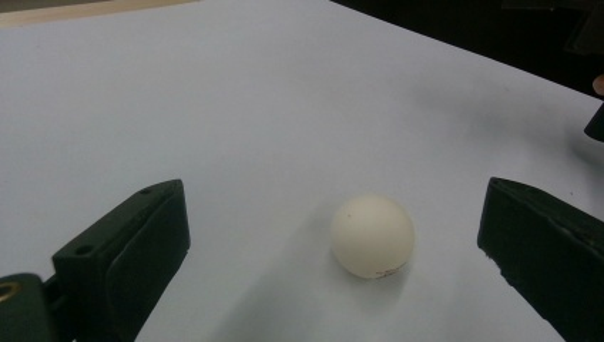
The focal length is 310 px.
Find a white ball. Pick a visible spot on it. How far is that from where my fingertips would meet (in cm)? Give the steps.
Where the fingertips would meet: pixel (328, 191), depth ~ 11.4 cm
White ball: pixel (372, 225), depth ~ 13.9 cm
Ahead = object depth - fingertip depth = 13.9 - 11.4 = 2.5 cm
Right of the fingertips ~ 2.2 cm
Down from the fingertips ~ 1.7 cm
Straight-line distance = sqrt(ahead**2 + right**2 + down**2) = sqrt(2.5**2 + 2.2**2 + 1.7**2) = 3.7 cm
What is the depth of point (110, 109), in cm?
22.4
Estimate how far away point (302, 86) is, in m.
0.292
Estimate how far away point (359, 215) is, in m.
0.142
